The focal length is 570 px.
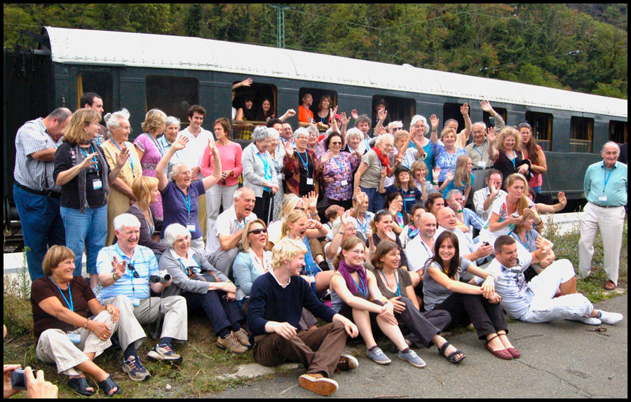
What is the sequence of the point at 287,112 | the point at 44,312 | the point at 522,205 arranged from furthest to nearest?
the point at 287,112 → the point at 522,205 → the point at 44,312

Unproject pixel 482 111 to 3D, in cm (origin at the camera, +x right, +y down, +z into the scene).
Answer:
(383, -205, 1318)

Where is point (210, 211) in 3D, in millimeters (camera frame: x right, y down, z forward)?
(-1414, 147, 7758)

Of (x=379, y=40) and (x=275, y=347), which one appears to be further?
(x=379, y=40)

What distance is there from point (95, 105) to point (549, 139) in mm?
11460

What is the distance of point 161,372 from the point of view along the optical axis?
4820 millimetres

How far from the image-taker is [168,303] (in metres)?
5.21

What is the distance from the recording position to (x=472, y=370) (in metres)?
5.14

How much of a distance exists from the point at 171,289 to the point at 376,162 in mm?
3683

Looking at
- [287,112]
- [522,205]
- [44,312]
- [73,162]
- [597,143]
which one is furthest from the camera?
[597,143]

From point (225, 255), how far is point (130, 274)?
1.08m

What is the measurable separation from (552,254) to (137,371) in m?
5.03

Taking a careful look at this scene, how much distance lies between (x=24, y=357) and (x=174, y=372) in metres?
1.29

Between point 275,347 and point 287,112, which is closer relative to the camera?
point 275,347

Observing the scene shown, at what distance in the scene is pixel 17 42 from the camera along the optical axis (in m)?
21.5

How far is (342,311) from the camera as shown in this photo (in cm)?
550

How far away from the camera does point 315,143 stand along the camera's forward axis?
838cm

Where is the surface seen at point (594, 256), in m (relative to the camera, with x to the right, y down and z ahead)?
(4.66, 0.93, 9.59)

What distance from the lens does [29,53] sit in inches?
339

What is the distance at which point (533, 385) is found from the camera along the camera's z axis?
493 centimetres

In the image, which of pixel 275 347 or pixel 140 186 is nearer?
pixel 275 347

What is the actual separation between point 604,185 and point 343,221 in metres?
4.39

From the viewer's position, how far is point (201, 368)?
4980 mm
